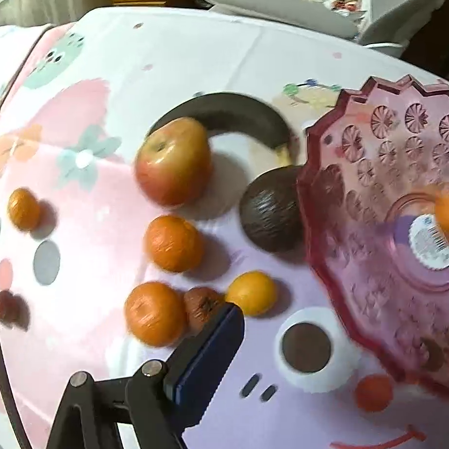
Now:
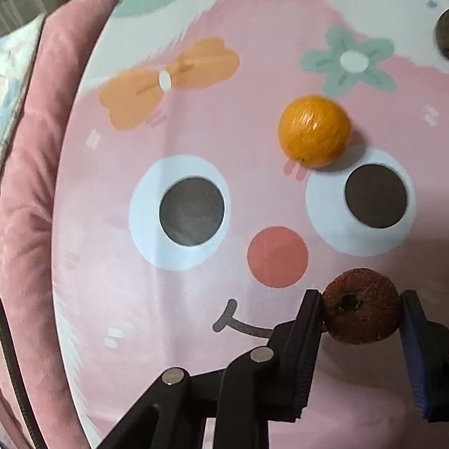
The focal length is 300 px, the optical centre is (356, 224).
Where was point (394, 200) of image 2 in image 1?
[52, 269]
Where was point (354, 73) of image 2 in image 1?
[78, 168]
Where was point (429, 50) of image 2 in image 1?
hidden
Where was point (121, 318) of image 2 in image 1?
out of view
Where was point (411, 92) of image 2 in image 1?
[101, 190]
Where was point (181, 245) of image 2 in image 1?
out of view
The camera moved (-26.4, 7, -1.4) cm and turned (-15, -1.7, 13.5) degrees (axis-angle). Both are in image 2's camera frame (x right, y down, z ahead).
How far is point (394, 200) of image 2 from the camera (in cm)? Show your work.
In image 1: (52, 269)
Lens distortion: too large to triangulate
Estimated depth ≈ 18.4 cm
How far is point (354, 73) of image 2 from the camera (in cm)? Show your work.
In image 1: (78, 168)
Lens distortion: too large to triangulate
Estimated depth ≈ 19.4 cm
